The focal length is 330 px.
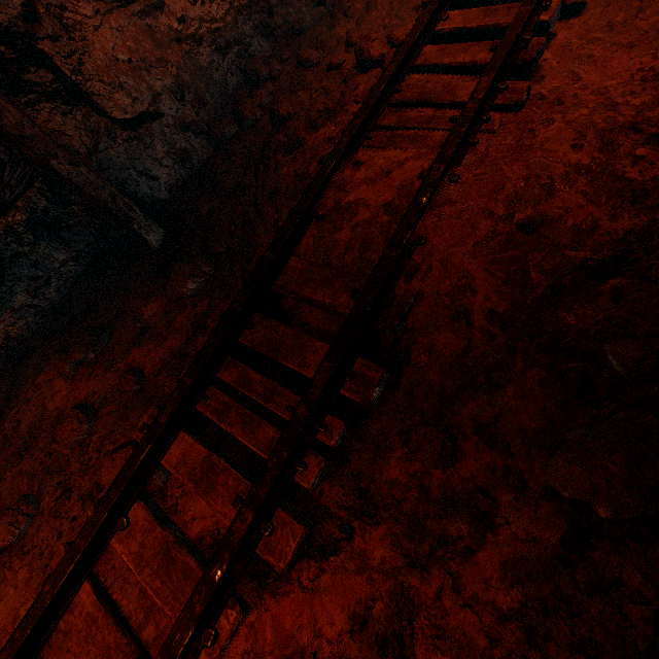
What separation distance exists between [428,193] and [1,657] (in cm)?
305

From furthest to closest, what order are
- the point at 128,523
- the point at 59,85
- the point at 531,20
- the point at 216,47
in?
the point at 216,47 > the point at 59,85 > the point at 531,20 > the point at 128,523

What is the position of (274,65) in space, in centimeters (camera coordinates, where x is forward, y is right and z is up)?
(354, -59, 284)

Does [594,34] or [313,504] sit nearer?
[313,504]

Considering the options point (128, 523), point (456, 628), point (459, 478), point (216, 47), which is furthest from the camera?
point (216, 47)

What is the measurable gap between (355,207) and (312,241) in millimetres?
336

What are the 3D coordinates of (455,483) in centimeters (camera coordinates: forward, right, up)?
(146, 56, -68)

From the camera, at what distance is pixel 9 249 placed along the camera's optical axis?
2.72 m

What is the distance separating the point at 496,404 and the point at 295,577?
1.18 meters

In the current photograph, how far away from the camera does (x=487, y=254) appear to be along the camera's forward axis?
1.65 meters

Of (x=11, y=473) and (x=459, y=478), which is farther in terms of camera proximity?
(x=11, y=473)

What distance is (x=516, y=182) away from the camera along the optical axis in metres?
1.73

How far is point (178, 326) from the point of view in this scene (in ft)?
8.17

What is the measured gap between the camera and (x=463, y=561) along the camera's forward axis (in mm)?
1309

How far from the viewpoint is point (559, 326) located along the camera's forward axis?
1510 mm

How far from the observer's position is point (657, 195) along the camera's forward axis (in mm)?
1584

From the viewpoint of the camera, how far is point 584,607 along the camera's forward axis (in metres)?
1.15

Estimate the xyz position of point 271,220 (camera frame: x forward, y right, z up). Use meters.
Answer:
(2.44, -0.43, 0.80)

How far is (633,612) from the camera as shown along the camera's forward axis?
1129mm

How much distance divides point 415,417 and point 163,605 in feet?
4.64

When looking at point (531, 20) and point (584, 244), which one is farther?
point (531, 20)

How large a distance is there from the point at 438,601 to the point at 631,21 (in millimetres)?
3685

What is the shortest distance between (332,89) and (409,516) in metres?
3.26
